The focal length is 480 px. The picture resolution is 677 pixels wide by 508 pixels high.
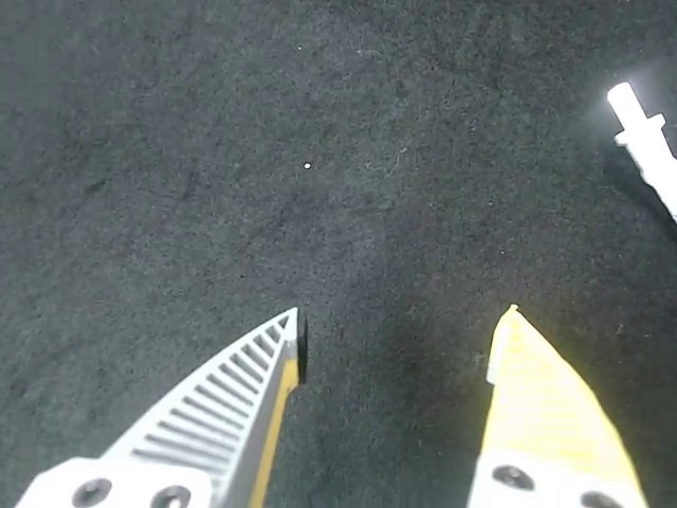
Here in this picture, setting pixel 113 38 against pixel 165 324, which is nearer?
pixel 165 324

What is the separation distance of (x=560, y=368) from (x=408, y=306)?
0.234 ft

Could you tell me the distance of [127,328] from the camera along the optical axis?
0.587 feet

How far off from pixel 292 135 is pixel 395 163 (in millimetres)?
42

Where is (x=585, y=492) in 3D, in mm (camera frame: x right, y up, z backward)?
(38, -36, -71)

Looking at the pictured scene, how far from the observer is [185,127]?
0.193 meters

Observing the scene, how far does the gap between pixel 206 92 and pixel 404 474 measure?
0.530 ft

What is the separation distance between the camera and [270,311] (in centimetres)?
17.6

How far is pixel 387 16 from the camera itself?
0.197 meters

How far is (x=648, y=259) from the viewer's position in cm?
17.1

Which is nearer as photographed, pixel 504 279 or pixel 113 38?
pixel 504 279

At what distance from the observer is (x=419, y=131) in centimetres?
18.6

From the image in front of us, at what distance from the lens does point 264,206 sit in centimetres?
18.4

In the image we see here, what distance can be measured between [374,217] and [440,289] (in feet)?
0.117

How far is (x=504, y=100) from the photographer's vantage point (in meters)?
0.186

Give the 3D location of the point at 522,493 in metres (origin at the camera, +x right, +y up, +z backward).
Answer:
(0.029, -0.037, -0.072)

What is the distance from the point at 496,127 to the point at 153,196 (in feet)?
0.443

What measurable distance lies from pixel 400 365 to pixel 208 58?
14.3 cm

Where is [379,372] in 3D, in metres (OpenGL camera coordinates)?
(0.018, -0.044, -0.169)

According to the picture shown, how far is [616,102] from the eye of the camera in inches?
6.52
